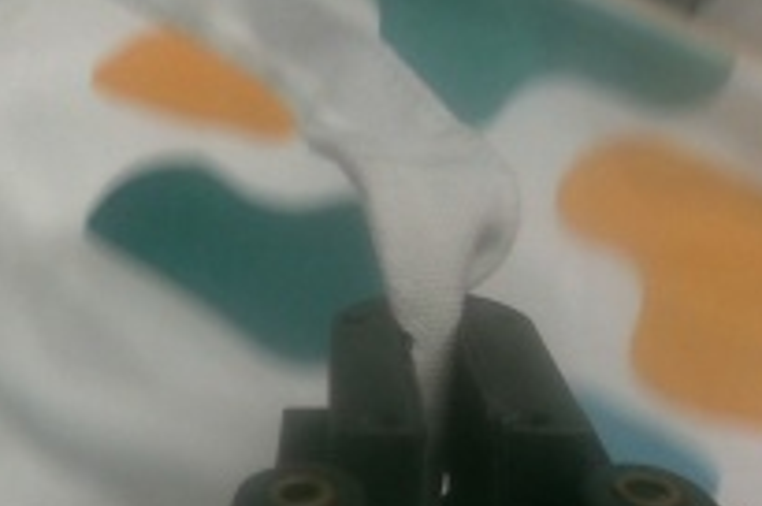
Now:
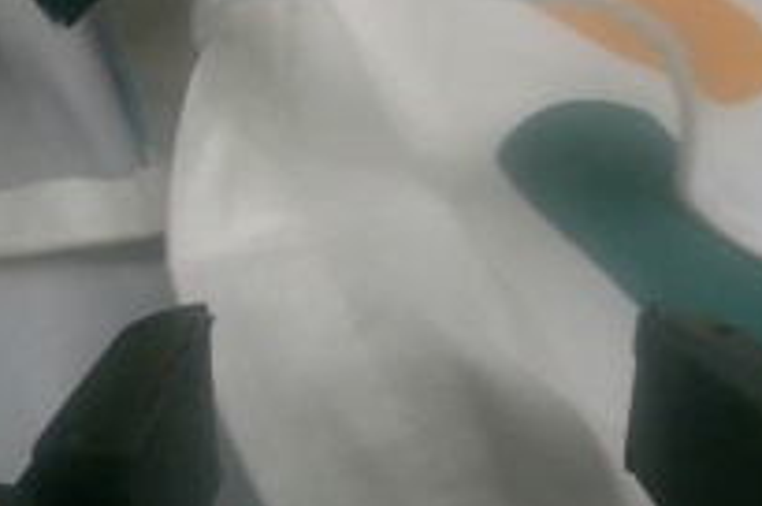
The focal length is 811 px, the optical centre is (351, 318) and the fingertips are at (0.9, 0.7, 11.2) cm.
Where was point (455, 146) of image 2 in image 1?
[43, 222]
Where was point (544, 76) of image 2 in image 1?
[127, 149]
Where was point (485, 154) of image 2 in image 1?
[73, 224]
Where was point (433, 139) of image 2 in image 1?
[21, 220]
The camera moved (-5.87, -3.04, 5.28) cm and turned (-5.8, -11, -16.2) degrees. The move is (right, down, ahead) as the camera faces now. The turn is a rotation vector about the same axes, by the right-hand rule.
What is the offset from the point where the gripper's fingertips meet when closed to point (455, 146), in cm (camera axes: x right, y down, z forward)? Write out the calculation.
In image 1: (43, 222)
Lens distortion: small
Without the rotation = (43, 222) rotated by (5.8, 11, 16.2) degrees = (253, 86)
Shift in x = 253 - 455 = -202 px
Pixels from centre = 253 - 351 = -98 px
Depth = (focal length * move right - pixels from centre * move ahead) / shift = (811 * (-5.87) - (-98) * 5.28) / (-202) = (-4760.57 - (-517.44)) / (-202) = -4243.13 / (-202) = 21.0 cm
Right of the camera = (x - centre x) * depth / focal length = (455 - 351) * 21.0 / 811 = 2.7 cm
Down from the camera = (y - centre y) * depth / focal length = (146 - 318) * 21.0 / 811 = -4.5 cm
Offset = (right, down, depth) - fingertips = (2.7, -4.5, 21.0) - (0.9, 0.7, 11.2) = (1.8, -5.2, 9.8) cm
Between the fingers? no
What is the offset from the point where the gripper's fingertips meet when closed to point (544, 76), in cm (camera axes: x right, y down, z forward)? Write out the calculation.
In image 1: (127, 149)
Lens distortion: small
Without the rotation = (127, 149) rotated by (5.8, 11, 16.2) degrees = (349, 33)
Shift in x = 349 - 544 = -195 px
Pixels from centre = 349 - 351 = -2 px
Depth = (focal length * move right - pixels from centre * move ahead) / shift = (811 * (-5.87) - (-2) * 5.28) / (-195) = (-4760.57 - (-10.56)) / (-195) = -4750.01 / (-195) = 24.4 cm
Right of the camera = (x - centre x) * depth / focal length = (544 - 351) * 24.4 / 811 = 5.8 cm
Down from the camera = (y - centre y) * depth / focal length = (76 - 318) * 24.4 / 811 = -7.3 cm
Offset = (right, down, depth) - fingertips = (5.8, -7.3, 24.4) - (0.9, 0.7, 11.2) = (4.9, -8.0, 13.2) cm
Between the fingers? no
